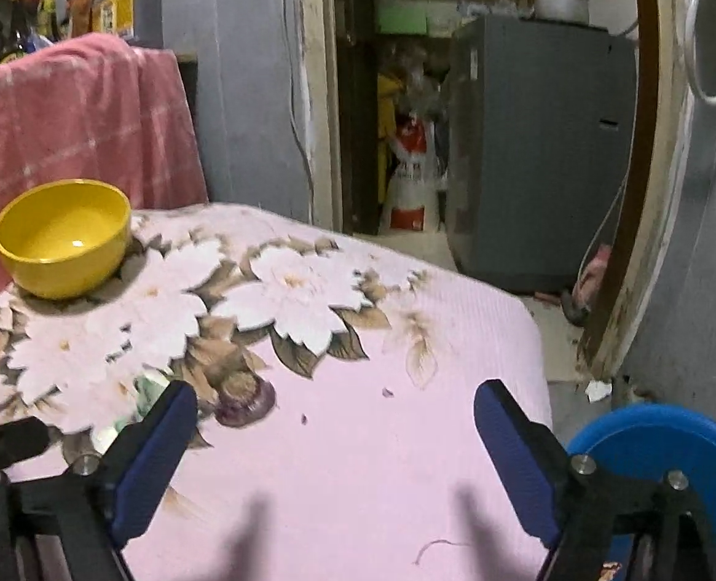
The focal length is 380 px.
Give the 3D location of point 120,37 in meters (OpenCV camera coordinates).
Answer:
(-0.370, -0.406, 0.411)

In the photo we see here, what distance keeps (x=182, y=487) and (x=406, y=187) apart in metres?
1.517

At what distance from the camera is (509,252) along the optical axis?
1096mm

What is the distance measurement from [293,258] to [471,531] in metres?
0.232

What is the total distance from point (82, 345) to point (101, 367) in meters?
0.033

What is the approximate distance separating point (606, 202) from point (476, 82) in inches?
20.95

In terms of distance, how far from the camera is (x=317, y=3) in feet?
1.685

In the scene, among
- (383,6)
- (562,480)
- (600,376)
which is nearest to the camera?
(562,480)

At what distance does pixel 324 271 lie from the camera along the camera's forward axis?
29.0 centimetres

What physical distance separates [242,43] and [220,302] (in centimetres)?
54.9

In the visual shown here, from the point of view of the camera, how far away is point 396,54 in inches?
58.26

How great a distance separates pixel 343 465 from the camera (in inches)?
6.86

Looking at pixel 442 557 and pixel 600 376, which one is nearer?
pixel 442 557

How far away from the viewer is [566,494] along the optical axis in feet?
0.213

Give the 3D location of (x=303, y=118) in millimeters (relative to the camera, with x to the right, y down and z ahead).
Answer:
(-94, -310, 627)

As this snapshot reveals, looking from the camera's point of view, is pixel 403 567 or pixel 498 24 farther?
pixel 498 24

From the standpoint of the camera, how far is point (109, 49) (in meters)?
0.349

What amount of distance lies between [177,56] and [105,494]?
71.8cm

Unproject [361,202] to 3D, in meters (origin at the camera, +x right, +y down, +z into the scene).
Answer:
(0.015, -0.370, 1.558)

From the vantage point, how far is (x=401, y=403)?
0.205m

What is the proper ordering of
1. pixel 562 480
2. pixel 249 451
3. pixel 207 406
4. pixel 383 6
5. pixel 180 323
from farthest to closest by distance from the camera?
pixel 383 6 > pixel 180 323 > pixel 207 406 > pixel 249 451 > pixel 562 480

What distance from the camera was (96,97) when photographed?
1.137 ft

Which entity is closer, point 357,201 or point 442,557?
point 442,557
